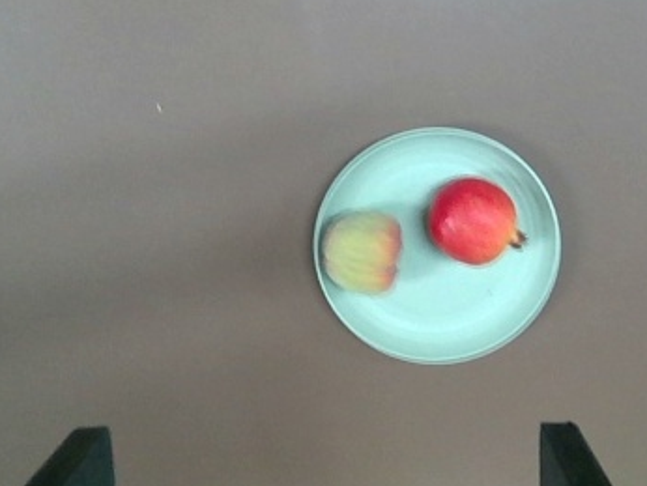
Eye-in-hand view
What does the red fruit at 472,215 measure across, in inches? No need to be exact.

About 3 in across.

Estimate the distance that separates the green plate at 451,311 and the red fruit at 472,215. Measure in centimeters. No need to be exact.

Somewhere around 13 cm.

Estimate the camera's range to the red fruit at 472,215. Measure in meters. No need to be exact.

That's 0.61 m.

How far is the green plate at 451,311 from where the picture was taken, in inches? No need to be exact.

27 in, roughly.

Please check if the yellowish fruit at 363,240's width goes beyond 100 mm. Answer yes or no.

No.

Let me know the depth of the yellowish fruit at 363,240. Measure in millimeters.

Maybe 611 mm.

